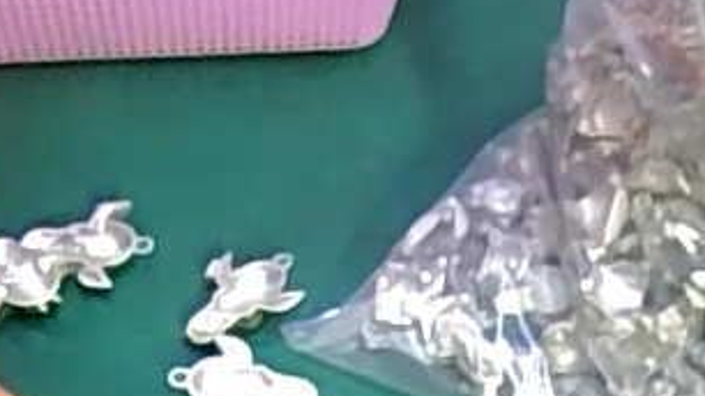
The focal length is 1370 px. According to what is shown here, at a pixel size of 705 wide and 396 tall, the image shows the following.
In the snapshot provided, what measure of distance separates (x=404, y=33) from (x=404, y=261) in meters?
0.12

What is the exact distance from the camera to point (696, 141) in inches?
12.20

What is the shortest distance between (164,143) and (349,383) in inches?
4.33

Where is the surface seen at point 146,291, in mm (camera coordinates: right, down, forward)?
(-57, 26, 389)

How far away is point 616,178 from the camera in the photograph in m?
0.34

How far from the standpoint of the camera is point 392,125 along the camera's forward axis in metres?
0.46

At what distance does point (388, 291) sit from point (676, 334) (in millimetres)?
89

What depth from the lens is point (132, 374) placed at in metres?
0.37

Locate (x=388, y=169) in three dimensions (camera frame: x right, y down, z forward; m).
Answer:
(0.012, -0.009, 0.440)

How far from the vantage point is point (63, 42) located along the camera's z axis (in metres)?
0.45

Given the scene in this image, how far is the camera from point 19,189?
0.41 meters

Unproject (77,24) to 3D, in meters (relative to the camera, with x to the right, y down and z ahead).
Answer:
(-0.087, -0.056, 0.445)

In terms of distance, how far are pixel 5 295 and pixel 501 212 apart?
0.449 feet

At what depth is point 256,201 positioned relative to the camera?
0.42 m

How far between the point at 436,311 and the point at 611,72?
0.08 metres

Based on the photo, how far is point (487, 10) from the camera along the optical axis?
0.51 meters

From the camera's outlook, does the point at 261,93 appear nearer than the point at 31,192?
No

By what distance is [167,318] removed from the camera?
382 mm

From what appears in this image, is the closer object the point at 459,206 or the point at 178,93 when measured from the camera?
the point at 459,206

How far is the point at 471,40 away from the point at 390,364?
16.5cm

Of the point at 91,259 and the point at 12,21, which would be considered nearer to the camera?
the point at 91,259
